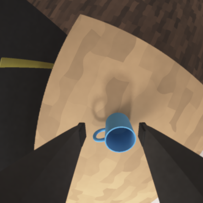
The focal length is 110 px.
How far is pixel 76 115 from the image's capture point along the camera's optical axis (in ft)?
1.178

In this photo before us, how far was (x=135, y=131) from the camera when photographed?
1.179 feet

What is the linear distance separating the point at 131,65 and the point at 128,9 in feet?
3.863

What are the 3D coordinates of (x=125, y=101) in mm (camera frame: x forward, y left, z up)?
(338, -73, -2)

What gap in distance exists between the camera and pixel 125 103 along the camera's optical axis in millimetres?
339

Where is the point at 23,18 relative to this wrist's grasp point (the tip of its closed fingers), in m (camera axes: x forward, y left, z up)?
(0.177, 0.347, 0.372)

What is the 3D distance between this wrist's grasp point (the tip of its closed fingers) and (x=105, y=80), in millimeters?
223

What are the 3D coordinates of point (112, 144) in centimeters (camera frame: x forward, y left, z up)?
(29.6, -2.9, -11.9)

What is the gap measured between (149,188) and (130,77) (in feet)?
1.892

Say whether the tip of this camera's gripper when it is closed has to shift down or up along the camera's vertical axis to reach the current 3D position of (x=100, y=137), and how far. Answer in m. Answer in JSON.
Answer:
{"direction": "down", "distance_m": 0.090}

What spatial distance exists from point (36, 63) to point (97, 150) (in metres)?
0.581

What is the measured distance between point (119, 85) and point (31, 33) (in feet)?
1.620

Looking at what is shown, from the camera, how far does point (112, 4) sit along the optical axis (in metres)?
0.966

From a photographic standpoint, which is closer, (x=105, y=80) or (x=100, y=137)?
(x=105, y=80)

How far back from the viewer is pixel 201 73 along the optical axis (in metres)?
1.062

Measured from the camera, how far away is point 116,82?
32.6cm

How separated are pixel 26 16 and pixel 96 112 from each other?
501mm

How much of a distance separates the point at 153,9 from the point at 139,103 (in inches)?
53.47

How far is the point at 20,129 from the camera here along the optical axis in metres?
0.668

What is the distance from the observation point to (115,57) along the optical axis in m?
0.309

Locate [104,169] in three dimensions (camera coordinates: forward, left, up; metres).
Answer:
(0.410, -0.007, -0.280)

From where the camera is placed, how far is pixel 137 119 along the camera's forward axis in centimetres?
34.9
